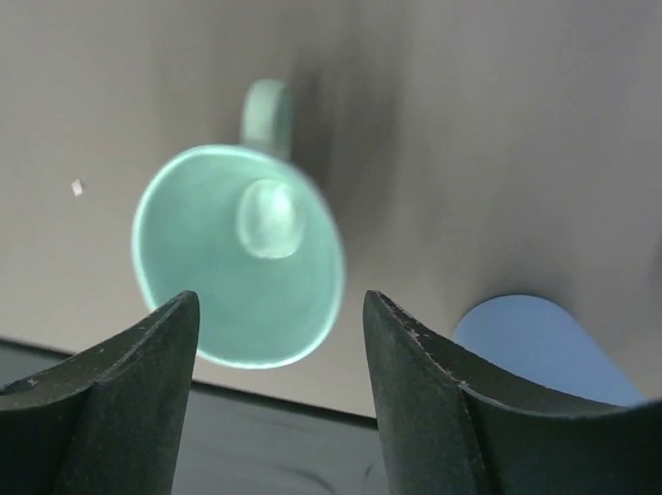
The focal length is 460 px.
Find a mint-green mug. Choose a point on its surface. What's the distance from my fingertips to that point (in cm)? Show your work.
Where the fingertips would meet: pixel (280, 300), depth ≈ 14.9 cm
Mint-green mug: pixel (233, 227), depth ≈ 22.9 cm
Forward = object depth - fingertip depth = 22.9 - 14.9 = 8.0 cm
Right of the fingertips ≈ -2.5 cm
Down from the fingertips ≈ -2.5 cm
Total distance = √(forward² + right² + down²) = √(8.0² + (-2.5)² + (-2.5)²) = 8.7 cm
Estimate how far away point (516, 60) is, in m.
0.181
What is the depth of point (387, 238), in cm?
22.2
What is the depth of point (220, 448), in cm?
30.1
